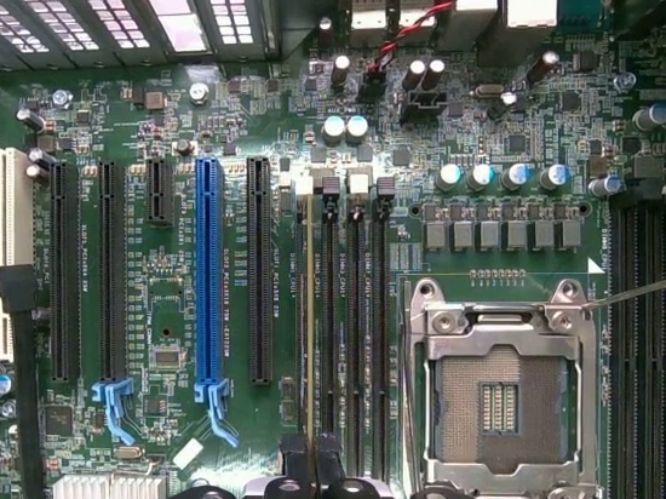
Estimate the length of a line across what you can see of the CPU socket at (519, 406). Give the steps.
True size ~ 6.8 cm
Edge pixels: (424, 408), (596, 405)
Size in pixels = sqrt((596 - 424)**2 + (408 - 405)**2) = 172 px
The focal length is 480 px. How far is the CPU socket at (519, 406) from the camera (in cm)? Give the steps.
Depth = focal length * true size / size in pixels = 480 * 6.8 / 172 = 19.0 cm
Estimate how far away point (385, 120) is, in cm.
19.3
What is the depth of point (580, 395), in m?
0.184
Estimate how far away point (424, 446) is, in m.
0.191
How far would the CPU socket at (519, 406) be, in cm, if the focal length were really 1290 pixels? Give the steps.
Depth = focal length * true size / size in pixels = 1290 * 6.8 / 172 = 51.0 cm
